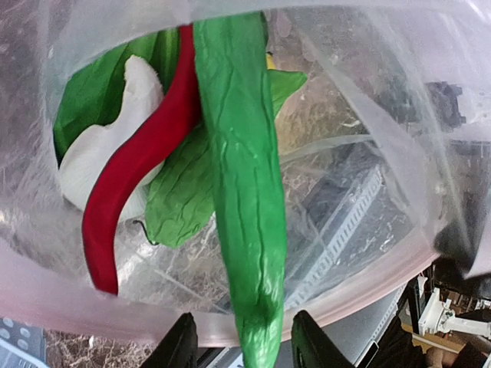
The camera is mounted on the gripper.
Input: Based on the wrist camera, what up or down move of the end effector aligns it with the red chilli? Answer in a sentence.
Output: In the end effector frame, the vertical misalignment between the approach axis and the red chilli is 65 millimeters up.
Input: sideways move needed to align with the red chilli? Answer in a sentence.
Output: The arm's lateral step to align the jaws with the red chilli is 32 millimeters left.
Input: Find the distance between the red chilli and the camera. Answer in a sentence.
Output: From the viewpoint of this photo, the red chilli is 96 millimeters away.
